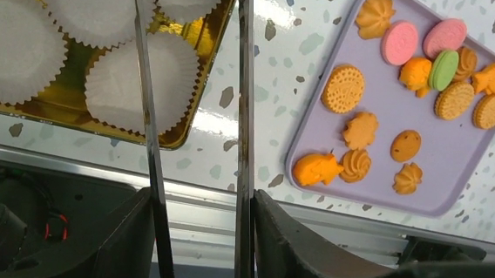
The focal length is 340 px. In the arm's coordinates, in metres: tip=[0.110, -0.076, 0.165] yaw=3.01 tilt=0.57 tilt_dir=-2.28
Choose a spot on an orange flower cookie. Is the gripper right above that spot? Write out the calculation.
Orange flower cookie: at (376, 14)
Where the gripper would land: (147, 104)
Error right in the image ~ 0.216 m
Error up in the image ~ 0.073 m
Image right, in the arm's axes = (cos(yaw), sin(yaw)) = (cos(3.01), sin(3.01)) = (-0.991, 0.131)
Image up, in the arm's axes = (-sin(yaw), cos(yaw)) = (-0.131, -0.991)
Move = error right * image right + error up * image up = 0.216 * (-0.991, 0.131) + 0.073 * (-0.131, -0.991) = (-0.224, -0.044) m
Goal = tip + move = (0.110, -0.076) + (-0.224, -0.044) = (-0.114, -0.120) m
Length of the move = sqrt((-0.224)**2 + (-0.044)**2) = 0.228 m
Lined up (within 0.02 m)? 0.228 >= 0.02, so no
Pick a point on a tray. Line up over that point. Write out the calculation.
Tray: at (453, 145)
Where the gripper would land: (147, 104)
Error right in the image ~ 0.397 m
Error up in the image ~ -0.089 m
Image right, in the arm's axes = (cos(yaw), sin(yaw)) = (cos(3.01), sin(3.01)) = (-0.991, 0.131)
Image up, in the arm's axes = (-sin(yaw), cos(yaw)) = (-0.131, -0.991)
Move = error right * image right + error up * image up = 0.397 * (-0.991, 0.131) + (-0.089) * (-0.131, -0.991) = (-0.382, 0.140) m
Goal = tip + move = (0.110, -0.076) + (-0.382, 0.140) = (-0.272, 0.064) m
Length of the move = sqrt((-0.382)**2 + 0.140**2) = 0.407 m
Lined up to begin with (within 0.02 m)? 0.407 >= 0.02, so no
